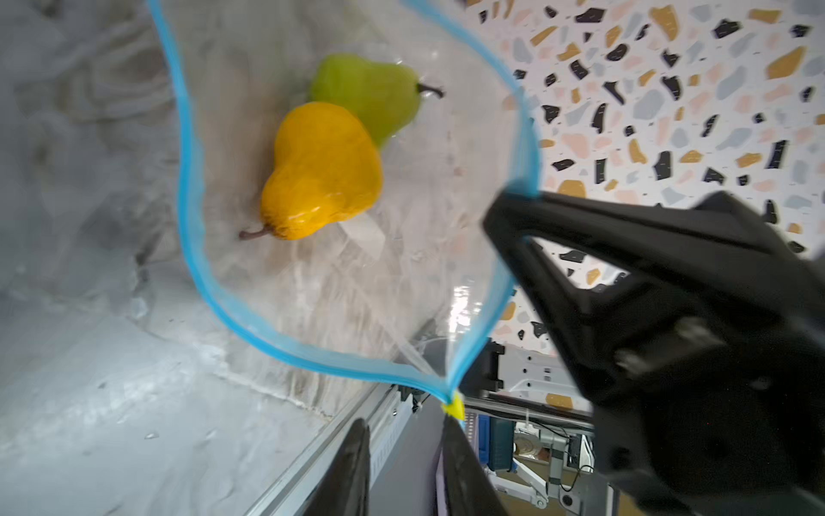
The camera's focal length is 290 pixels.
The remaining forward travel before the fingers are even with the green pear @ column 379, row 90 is 159 millimetres.
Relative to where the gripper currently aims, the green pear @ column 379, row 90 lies 18 millimetres to the left and 100 millimetres up.
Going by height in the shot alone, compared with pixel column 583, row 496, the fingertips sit higher.
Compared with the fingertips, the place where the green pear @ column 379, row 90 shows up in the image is higher.
